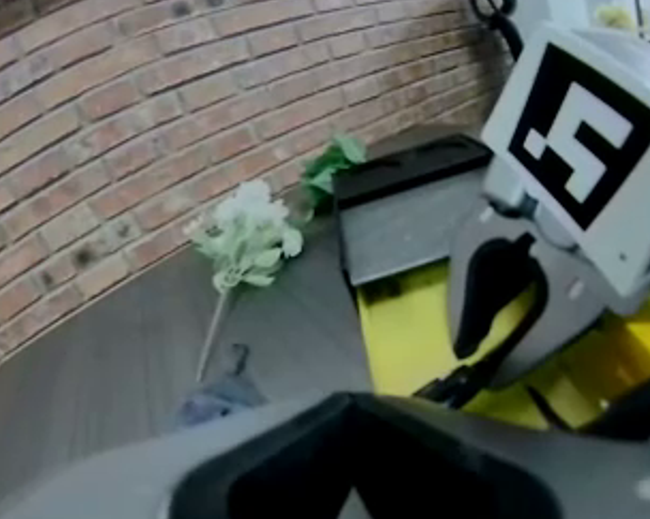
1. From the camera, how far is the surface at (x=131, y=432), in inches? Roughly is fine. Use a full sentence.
The z-distance from the camera to the surface at (x=131, y=432) is 11 inches.
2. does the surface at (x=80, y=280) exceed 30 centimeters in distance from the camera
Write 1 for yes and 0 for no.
1
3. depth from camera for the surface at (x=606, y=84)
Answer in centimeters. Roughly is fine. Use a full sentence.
The surface at (x=606, y=84) appears at a camera distance of 7 centimeters.
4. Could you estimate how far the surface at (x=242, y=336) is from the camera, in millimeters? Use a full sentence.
The surface at (x=242, y=336) has a depth from the camera of 350 millimeters.
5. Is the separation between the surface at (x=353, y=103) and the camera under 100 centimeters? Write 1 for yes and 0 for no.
1
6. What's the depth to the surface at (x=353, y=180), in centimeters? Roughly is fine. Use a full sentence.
In this image, the depth of the surface at (x=353, y=180) is roughly 41 centimeters.
